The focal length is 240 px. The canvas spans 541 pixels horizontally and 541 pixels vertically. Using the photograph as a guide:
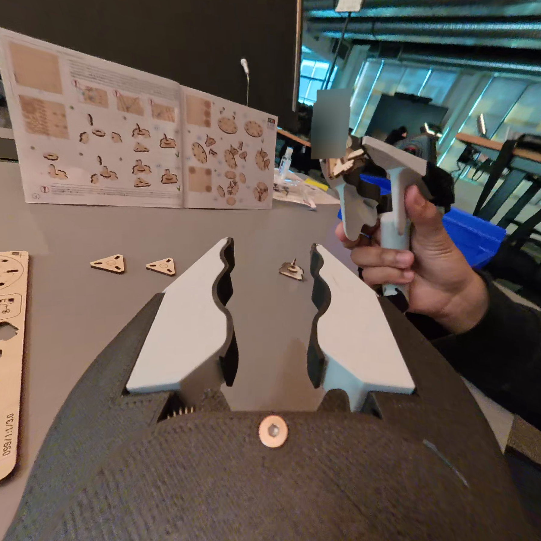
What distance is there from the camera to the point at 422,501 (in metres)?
0.042

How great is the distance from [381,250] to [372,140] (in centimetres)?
10.2

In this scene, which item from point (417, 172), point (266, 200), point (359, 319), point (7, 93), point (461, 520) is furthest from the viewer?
point (266, 200)

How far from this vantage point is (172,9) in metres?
0.324

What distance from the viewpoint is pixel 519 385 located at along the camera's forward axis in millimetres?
229

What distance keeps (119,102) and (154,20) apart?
12.2cm

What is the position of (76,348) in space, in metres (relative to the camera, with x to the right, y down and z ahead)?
(-0.131, 0.052, 0.171)

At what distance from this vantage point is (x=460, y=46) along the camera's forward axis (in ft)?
14.694

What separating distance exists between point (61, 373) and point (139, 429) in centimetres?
14.5

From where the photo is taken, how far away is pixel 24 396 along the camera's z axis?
5.62 inches

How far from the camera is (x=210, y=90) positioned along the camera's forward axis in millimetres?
376

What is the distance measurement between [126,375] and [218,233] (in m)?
0.302

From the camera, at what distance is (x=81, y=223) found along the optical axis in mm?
283

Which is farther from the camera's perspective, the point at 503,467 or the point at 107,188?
the point at 107,188

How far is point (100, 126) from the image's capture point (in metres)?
0.306

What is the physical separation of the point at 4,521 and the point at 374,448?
0.160m

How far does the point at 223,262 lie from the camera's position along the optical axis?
11.2cm

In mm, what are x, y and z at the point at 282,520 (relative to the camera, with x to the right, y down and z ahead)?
(2, 40, 40)

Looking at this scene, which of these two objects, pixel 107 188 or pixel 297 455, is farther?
pixel 107 188

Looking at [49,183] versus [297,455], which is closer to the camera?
[297,455]

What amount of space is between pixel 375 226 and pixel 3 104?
4.202 m

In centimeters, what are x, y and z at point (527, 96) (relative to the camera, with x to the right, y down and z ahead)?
(496.9, -336.4, 443.7)

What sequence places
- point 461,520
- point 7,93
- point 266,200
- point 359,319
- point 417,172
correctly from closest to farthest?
point 461,520
point 359,319
point 417,172
point 7,93
point 266,200
